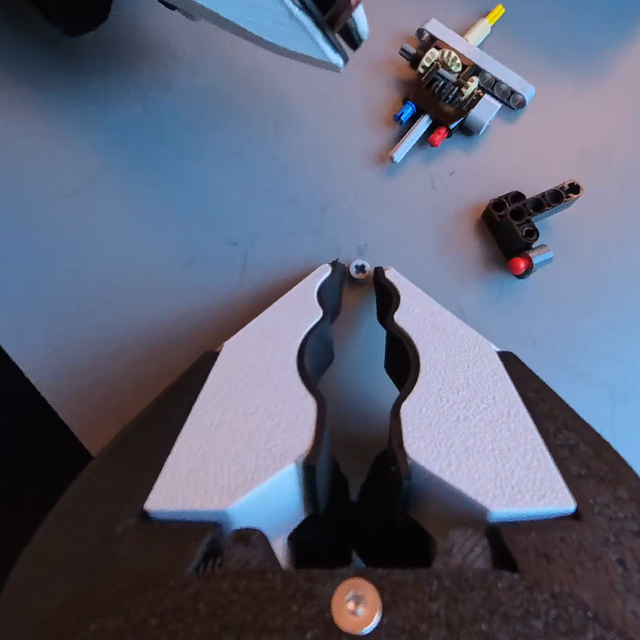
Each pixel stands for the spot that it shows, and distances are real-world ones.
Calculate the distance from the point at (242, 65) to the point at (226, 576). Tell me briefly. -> ~187 millimetres
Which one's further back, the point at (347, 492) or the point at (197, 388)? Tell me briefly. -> It would be the point at (347, 492).
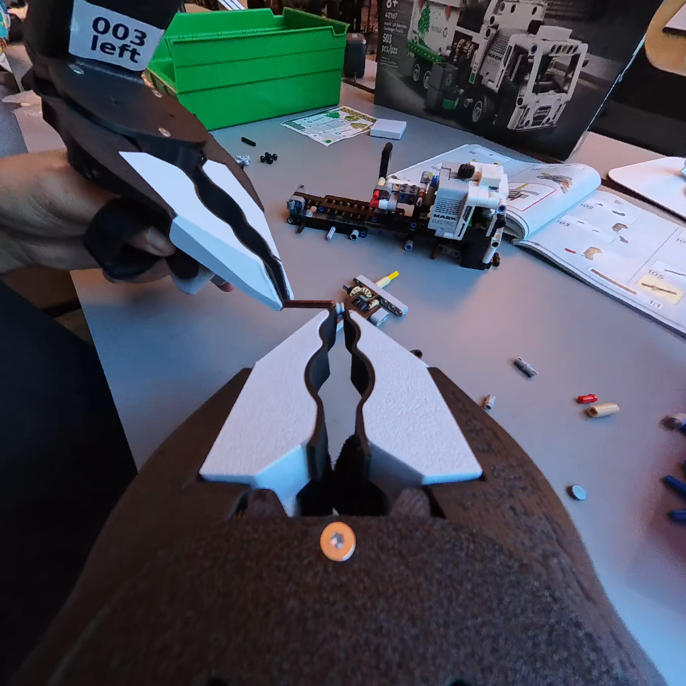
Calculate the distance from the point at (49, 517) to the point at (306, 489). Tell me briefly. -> ~132 millimetres
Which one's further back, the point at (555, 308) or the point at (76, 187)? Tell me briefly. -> It would be the point at (555, 308).
